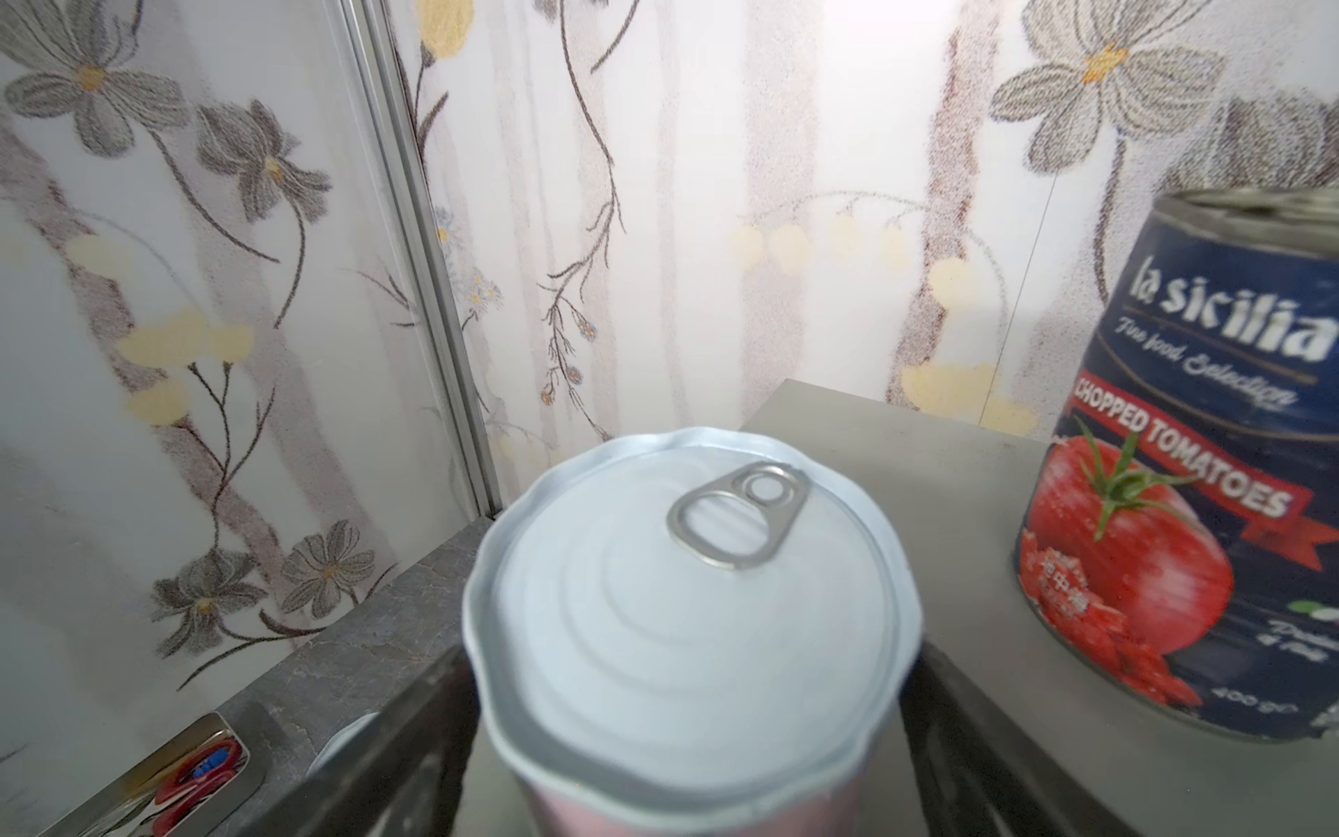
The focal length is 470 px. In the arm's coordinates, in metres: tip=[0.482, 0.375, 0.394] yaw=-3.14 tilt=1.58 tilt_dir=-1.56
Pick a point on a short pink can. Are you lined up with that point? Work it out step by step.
Short pink can: at (694, 623)
Spot straight below the gripper: (682, 672)
Gap right in the image: about 0.003 m
Gap up in the image: about -0.011 m (measured in the arm's xy plane; from this camera angle, the point appears above the landing spot)
Image right, in the arm's axes = (cos(yaw), sin(yaw)) = (cos(-3.14), sin(-3.14)) = (-1.000, -0.002)
Image up, in the arm's axes = (-sin(yaw), cos(yaw)) = (0.002, -1.000)
Move = gap right * image right + gap up * image up = 0.003 * (-1.000, -0.002) + (-0.011) * (0.002, -1.000) = (-0.003, 0.011) m
Goal = tip + move = (0.482, 0.375) + (-0.003, 0.011) = (0.479, 0.386) m
Distance to move = sqrt((-0.003)^2 + 0.011^2) = 0.011 m
Lined up (within 0.02 m)? 0.011 < 0.02, so yes
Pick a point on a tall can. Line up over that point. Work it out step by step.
Tall can: at (1178, 550)
Spot straight below the gripper: (682, 672)
Gap right in the image: about 0.112 m
Gap up in the image: about 0.019 m
Image right, in the arm's axes = (cos(yaw), sin(yaw)) = (cos(-3.14), sin(-3.14)) = (-1.000, -0.002)
Image up, in the arm's axes = (-sin(yaw), cos(yaw)) = (0.002, -1.000)
Move = gap right * image right + gap up * image up = 0.112 * (-1.000, -0.002) + 0.019 * (0.002, -1.000) = (-0.112, -0.019) m
Goal = tip + move = (0.482, 0.375) + (-0.112, -0.019) = (0.370, 0.356) m
Distance to move = sqrt((-0.112)^2 + (-0.019)^2) = 0.114 m
Already lined up (within 0.02 m)? 0.114 >= 0.02, so no
